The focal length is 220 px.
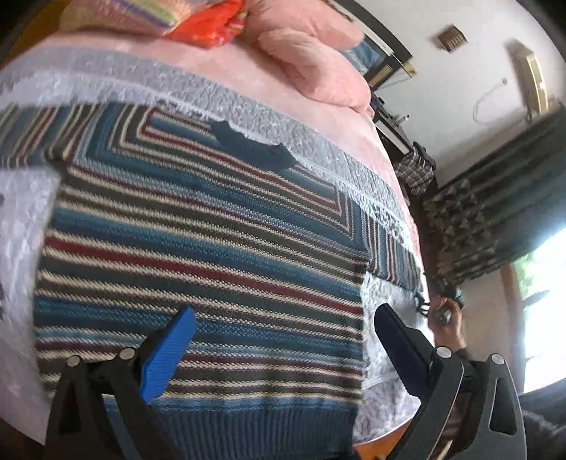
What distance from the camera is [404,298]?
0.57m

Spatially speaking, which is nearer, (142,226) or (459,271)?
(142,226)

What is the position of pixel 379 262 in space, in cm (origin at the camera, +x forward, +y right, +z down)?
(52.6, 24.5, 8.1)

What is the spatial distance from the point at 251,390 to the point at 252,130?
0.49 meters

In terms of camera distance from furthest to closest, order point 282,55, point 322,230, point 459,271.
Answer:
point 459,271 > point 282,55 > point 322,230

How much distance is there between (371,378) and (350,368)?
0.09m

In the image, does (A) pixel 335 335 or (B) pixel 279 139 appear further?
(B) pixel 279 139

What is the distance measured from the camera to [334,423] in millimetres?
273

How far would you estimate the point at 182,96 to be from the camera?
1.269 feet

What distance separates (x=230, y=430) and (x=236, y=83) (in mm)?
760

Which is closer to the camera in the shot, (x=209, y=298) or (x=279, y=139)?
(x=209, y=298)

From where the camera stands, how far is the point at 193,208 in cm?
30.3

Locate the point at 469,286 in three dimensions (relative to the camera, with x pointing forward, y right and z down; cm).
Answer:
(161.4, 189.2, 53.6)

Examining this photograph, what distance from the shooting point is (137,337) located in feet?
0.62

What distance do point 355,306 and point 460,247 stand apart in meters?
2.19

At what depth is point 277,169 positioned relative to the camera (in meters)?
0.44

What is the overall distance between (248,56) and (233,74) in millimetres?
217

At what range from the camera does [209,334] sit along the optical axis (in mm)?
247

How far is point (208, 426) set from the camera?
0.19m

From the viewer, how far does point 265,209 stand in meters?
0.38

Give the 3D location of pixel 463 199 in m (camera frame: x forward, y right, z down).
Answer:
(1.888, 2.025, -0.380)

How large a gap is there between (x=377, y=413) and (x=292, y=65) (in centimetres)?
108.0

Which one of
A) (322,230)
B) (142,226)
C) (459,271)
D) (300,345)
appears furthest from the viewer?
(459,271)
